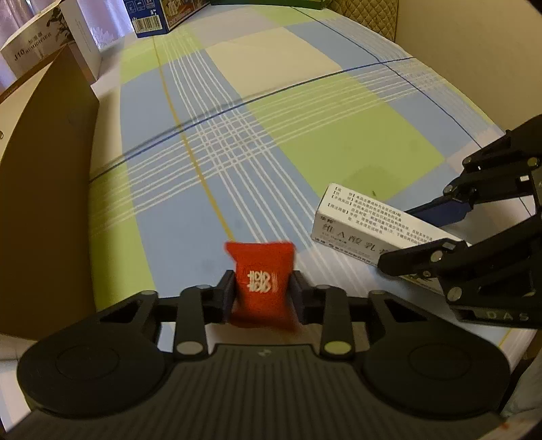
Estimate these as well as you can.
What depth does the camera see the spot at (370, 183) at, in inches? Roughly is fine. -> Its depth is about 8 inches.
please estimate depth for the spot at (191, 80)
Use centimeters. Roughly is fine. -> It's 28 centimeters away.
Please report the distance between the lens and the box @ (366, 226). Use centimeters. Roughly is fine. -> Approximately 14 centimeters.
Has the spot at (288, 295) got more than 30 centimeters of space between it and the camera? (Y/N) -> N
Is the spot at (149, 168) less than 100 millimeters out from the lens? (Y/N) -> N
